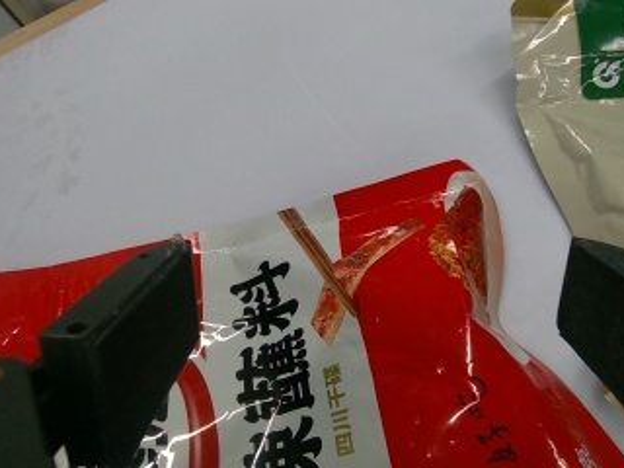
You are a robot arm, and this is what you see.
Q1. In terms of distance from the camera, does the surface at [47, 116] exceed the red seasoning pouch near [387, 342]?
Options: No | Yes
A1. Yes

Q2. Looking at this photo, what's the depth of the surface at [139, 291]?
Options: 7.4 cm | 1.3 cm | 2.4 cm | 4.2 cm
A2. 7.4 cm

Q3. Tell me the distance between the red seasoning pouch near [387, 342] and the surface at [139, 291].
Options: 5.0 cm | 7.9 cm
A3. 7.9 cm

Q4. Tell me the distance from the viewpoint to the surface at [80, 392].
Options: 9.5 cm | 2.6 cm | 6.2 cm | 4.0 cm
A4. 6.2 cm

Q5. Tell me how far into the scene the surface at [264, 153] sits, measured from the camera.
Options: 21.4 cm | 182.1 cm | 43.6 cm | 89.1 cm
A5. 21.4 cm

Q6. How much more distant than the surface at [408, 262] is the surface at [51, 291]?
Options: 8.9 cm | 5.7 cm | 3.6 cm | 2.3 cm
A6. 3.6 cm

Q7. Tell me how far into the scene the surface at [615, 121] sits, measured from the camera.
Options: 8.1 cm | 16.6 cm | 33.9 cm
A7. 16.6 cm

